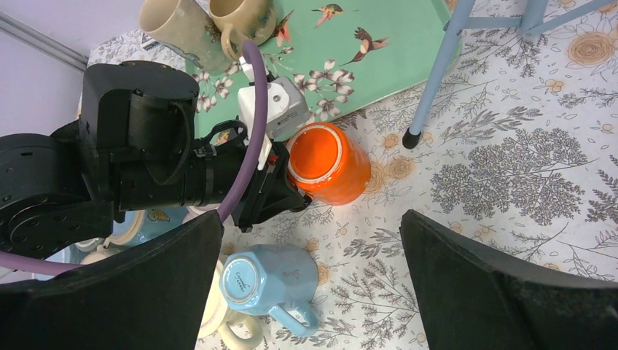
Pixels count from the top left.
Sliding a ruler held flat across the picture from its bottom edge upward, which of the orange mug seen at (x=328, y=161) or the upturned blue mug seen at (x=270, y=281) does the ruler reach first?
the upturned blue mug

Seen from the wrist camera, if a straight sideways move brings the gripper against the upturned blue mug seen at (x=270, y=281), which side of the upturned blue mug seen at (x=270, y=281), right or left, stays untouched?
left

